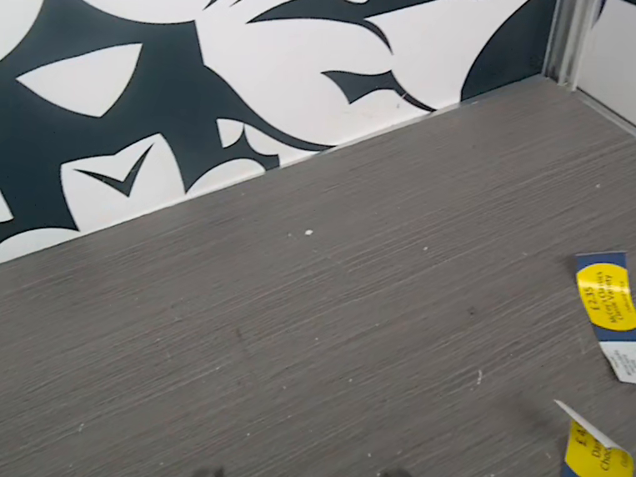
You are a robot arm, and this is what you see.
Query: Report the depth value at the spot at pixel (553,256).
Result: 0.546 metres
Query: For the log: distance between the spot at pixel (553,256) and the spot at pixel (568,262)?
Result: 0.014 metres
Query: Guess how far the spot at pixel (568,262) is from the lens.
Result: 0.539 metres
Query: Between the spot at pixel (323,46) and the spot at pixel (318,447), which is nearer the lens?
Result: The spot at pixel (318,447)
Query: What is the distance between the camera and the spot at pixel (453,296)?
Result: 0.520 metres
Query: Give the depth of the spot at pixel (116,214) relative to the camera.
Result: 0.628 metres
